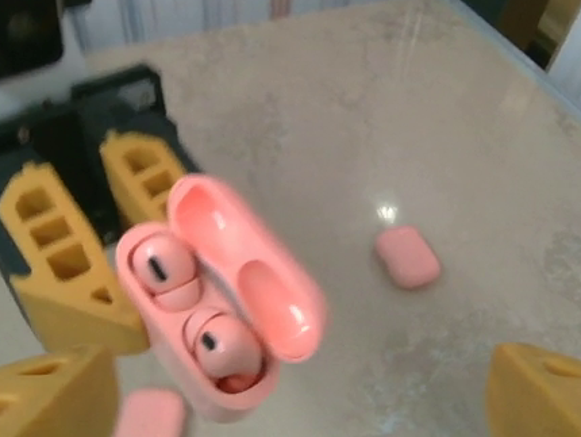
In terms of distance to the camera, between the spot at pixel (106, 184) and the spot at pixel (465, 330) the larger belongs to the spot at pixel (465, 330).
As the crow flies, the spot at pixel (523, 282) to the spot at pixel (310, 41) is 42 centimeters.
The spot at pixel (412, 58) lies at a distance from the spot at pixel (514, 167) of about 21 centimeters.
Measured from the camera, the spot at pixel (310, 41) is 71 centimeters away.
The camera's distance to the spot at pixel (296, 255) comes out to 49 centimeters.
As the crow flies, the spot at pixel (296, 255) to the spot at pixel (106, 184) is 31 centimeters.
